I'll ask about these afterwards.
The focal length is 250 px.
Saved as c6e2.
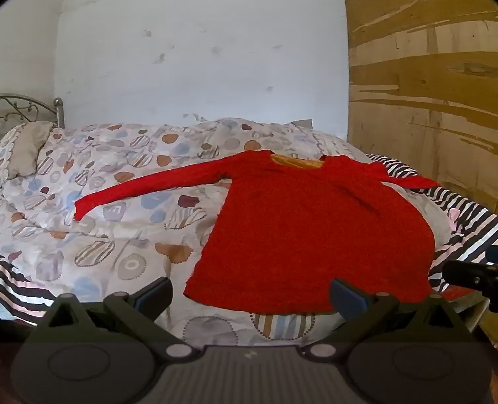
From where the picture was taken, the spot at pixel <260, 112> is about 167.7 cm away.
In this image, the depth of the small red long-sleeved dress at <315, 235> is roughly 35.3 cm.
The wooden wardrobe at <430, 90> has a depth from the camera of 80.6 cm.
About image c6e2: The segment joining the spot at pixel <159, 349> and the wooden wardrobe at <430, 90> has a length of 126.5 cm.
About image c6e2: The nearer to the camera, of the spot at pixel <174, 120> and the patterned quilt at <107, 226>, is the patterned quilt at <107, 226>.
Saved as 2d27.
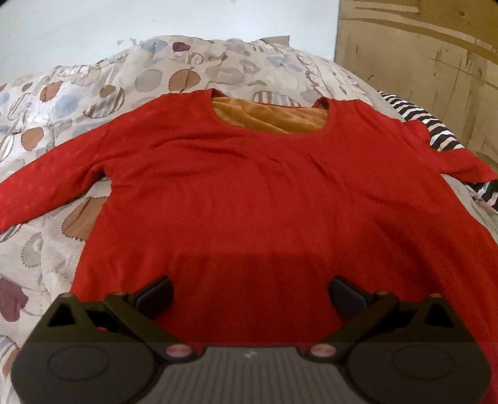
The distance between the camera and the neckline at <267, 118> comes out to 30.5 cm.
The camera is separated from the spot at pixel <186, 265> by 15.0 cm.
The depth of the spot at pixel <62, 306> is 6.8 cm.
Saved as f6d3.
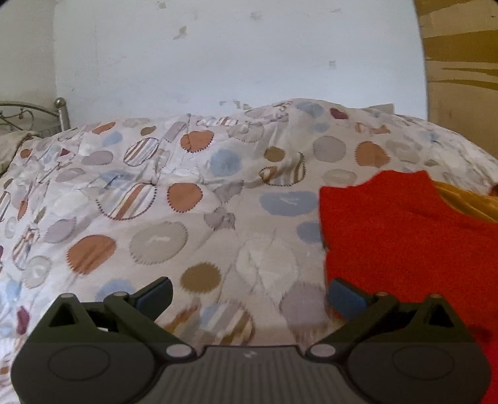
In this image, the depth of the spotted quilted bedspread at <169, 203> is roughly 31.4 cm.
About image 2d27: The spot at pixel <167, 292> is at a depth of 12.2 cm.
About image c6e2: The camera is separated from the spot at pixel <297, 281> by 28.7 cm.
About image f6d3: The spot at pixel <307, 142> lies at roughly 40.4 cm from the camera.
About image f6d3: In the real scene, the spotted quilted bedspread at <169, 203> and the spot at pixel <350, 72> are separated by 123.6 cm, point to point.
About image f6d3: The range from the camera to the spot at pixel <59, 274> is 20.7 cm.
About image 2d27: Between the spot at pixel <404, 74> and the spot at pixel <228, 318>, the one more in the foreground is the spot at pixel <228, 318>.
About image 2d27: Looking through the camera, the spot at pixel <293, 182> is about 21.2 cm away.
